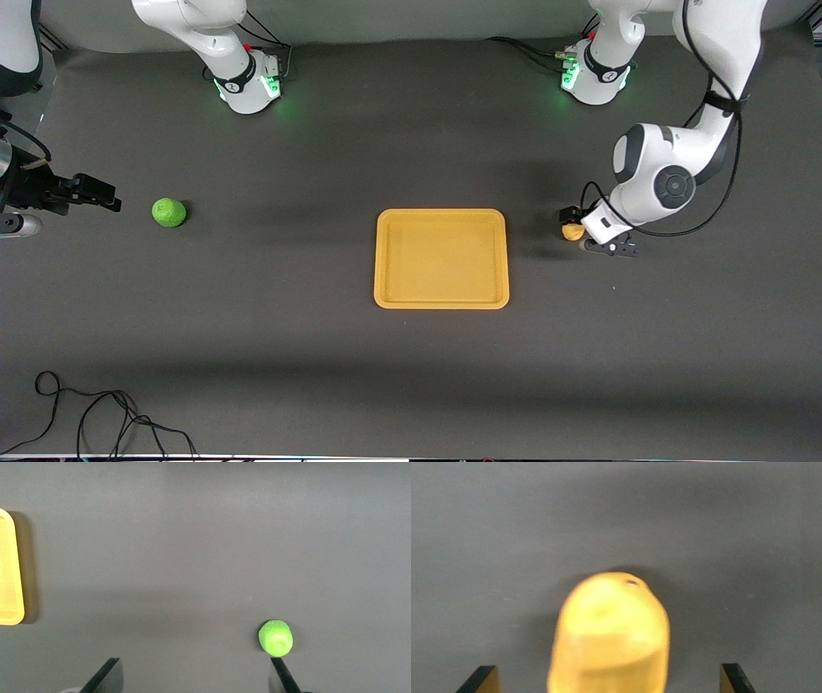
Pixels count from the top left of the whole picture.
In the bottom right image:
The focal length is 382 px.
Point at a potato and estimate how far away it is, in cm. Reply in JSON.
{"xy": [609, 656], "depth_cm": 17.9}
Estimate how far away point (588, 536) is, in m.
0.207
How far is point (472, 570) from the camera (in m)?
0.206
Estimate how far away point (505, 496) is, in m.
0.196
